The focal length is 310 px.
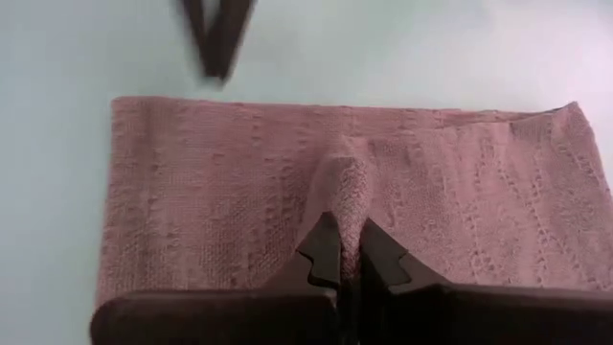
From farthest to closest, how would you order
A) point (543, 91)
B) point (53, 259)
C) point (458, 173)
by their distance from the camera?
point (543, 91) > point (458, 173) > point (53, 259)

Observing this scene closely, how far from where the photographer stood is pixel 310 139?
193 millimetres

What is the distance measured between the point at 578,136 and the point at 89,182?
0.323 m

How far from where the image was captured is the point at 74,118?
158mm

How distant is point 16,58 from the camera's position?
0.514 feet

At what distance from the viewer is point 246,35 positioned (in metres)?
0.207

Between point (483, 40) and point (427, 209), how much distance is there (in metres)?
0.196

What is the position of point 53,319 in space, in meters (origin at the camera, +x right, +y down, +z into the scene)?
(-0.111, 0.063, 0.133)

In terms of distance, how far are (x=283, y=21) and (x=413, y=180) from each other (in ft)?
0.472

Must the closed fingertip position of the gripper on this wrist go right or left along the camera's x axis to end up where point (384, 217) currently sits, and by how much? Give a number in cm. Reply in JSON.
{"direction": "right", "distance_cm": 3.5}

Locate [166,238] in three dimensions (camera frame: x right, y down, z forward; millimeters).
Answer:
(-71, 31, 152)

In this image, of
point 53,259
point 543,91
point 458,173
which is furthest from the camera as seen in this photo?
point 543,91

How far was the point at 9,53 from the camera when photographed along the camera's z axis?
156mm

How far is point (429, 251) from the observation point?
187 millimetres

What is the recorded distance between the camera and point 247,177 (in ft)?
0.573

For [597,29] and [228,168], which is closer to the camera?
[228,168]

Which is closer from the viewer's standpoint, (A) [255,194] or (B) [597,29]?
(A) [255,194]

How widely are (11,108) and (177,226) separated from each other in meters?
0.098

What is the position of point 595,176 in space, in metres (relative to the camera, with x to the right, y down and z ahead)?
(0.205, 0.002, 0.221)

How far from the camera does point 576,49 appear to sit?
336mm

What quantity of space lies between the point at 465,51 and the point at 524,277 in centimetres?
19.4

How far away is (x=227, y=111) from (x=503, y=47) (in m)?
0.274

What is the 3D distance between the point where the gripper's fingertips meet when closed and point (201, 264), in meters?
0.082

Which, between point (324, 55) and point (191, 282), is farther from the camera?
point (324, 55)

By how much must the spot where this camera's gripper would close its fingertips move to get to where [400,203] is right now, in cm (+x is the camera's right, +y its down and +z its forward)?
(4.6, 0.0, 8.4)

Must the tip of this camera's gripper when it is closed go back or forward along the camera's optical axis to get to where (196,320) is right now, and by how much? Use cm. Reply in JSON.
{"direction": "back", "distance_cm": 7.5}

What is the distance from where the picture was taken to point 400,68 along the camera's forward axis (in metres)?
0.245
